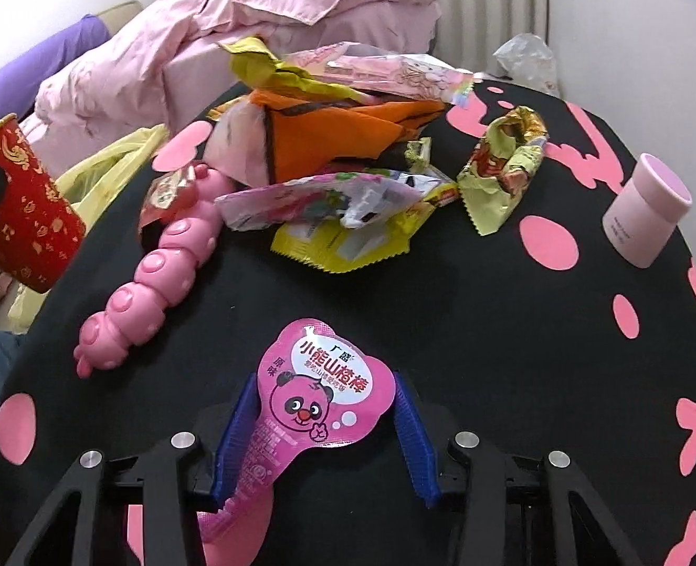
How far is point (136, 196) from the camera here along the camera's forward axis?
0.22 m

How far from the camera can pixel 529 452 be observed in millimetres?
108

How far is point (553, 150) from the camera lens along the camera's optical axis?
24.0cm

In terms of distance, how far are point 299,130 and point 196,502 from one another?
15.1 cm

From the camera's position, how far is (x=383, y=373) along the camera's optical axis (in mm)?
114

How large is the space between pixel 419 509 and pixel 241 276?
140 mm

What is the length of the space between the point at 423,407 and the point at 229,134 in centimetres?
16.1

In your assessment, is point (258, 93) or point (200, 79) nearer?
point (258, 93)

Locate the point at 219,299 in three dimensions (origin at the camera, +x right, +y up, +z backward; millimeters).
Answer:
(-66, -8, -158)

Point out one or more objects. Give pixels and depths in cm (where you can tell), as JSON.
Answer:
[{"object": "pink panda candy wrapper", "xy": [317, 401], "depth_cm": 10.9}, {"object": "table", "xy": [506, 342], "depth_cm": 13.9}, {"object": "pink caterpillar toy", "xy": [155, 270], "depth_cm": 14.2}, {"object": "small pink jar", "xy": [645, 212]}, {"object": "lone crumpled wrapper", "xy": [506, 165], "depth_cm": 18.7}]

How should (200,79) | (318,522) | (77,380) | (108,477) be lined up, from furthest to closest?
1. (200,79)
2. (77,380)
3. (318,522)
4. (108,477)

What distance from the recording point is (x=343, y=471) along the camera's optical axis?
0.11m

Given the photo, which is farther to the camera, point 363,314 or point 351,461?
point 363,314

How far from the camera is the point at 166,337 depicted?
145mm

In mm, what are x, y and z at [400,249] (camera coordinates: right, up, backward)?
(22, 14, -136)

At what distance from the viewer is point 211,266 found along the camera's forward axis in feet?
0.56

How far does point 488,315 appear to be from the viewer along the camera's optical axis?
0.15 meters

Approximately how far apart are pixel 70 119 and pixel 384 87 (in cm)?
85.1
